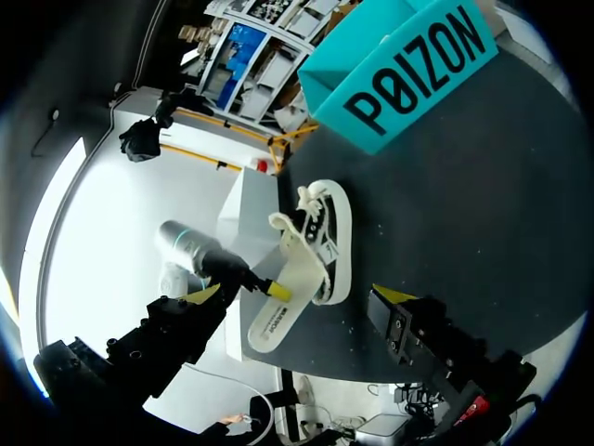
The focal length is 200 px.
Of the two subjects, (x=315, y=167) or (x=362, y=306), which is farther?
(x=315, y=167)

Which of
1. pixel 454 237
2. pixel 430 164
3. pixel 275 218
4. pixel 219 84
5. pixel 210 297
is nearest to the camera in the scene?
pixel 210 297

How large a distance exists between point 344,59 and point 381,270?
521 mm

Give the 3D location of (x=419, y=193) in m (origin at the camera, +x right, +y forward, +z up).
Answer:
(0.191, 0.259, 0.041)

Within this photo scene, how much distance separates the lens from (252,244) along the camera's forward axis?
597 mm

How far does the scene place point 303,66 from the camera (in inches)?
16.35

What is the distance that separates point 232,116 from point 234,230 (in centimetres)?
183.3

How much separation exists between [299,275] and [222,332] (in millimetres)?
1509

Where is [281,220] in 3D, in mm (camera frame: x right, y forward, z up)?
(-27, 354, -1)

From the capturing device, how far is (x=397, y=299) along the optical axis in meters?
0.079

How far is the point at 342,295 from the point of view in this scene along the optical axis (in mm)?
330

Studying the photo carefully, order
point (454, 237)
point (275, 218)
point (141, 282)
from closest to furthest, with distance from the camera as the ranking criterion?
1. point (454, 237)
2. point (275, 218)
3. point (141, 282)

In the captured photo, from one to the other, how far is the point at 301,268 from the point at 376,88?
1.094ft

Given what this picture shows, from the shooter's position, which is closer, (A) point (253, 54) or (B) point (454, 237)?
(B) point (454, 237)

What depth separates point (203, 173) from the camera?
1.949 meters

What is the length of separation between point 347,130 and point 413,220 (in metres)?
0.186

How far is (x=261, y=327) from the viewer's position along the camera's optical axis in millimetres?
300

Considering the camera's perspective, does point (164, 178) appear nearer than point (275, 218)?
No

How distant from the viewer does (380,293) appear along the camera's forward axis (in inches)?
3.61

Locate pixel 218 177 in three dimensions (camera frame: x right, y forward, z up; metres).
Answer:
(-0.870, 2.032, 0.478)

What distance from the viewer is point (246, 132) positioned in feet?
6.780

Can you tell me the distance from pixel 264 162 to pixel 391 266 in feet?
7.884

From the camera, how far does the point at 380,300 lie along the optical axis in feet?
0.284
